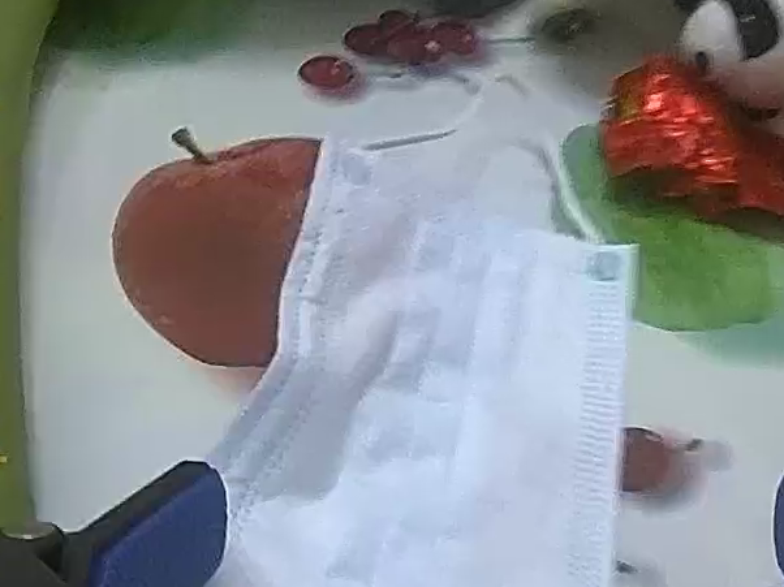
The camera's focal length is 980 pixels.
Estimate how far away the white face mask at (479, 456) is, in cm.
23.2
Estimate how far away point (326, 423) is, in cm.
21.9
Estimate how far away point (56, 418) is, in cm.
21.6
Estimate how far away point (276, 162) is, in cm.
28.9
